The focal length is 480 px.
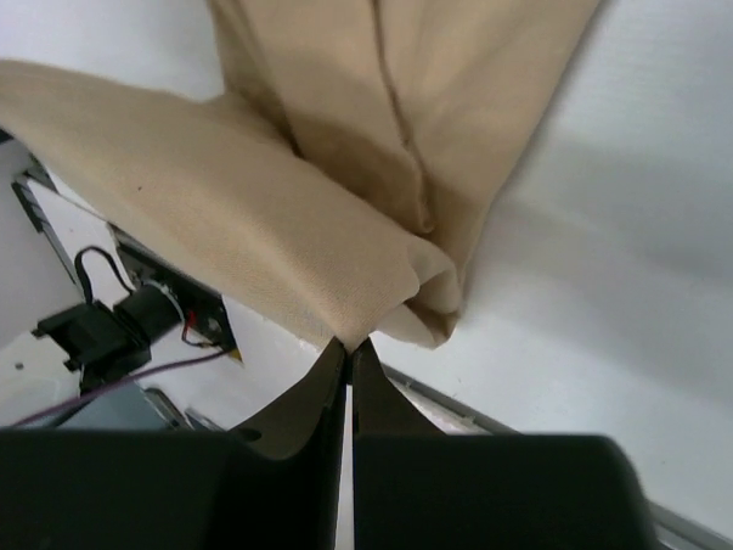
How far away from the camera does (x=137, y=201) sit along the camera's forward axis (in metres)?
0.16

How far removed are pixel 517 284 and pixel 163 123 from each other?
19.1cm

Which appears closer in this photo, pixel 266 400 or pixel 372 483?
pixel 372 483

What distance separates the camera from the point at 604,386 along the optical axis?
0.27 metres

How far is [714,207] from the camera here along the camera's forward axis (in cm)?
18.3

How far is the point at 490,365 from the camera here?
1.046 feet

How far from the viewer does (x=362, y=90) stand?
0.753 ft

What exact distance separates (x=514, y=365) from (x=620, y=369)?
6.6 cm

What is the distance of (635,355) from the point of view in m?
0.24

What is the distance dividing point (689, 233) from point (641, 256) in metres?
0.02

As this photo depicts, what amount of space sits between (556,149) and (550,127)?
1.0cm

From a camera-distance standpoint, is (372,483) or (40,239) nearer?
(372,483)

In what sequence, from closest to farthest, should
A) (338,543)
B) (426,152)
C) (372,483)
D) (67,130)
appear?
(372,483) < (338,543) < (67,130) < (426,152)

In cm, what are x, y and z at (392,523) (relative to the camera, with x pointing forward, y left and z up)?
(2.9, -0.2, -1.5)

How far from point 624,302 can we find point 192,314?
1.568ft

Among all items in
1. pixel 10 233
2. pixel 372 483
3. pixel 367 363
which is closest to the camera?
pixel 372 483

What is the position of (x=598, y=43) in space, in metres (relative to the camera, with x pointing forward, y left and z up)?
(0.175, -0.086, 0.086)

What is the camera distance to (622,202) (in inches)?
8.02

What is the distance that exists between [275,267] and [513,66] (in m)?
0.13

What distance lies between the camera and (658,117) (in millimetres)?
177

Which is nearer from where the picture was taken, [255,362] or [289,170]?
[289,170]

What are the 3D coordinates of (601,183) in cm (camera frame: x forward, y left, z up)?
(20.5, -10.2, 4.0)

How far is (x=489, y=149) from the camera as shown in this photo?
0.708 ft
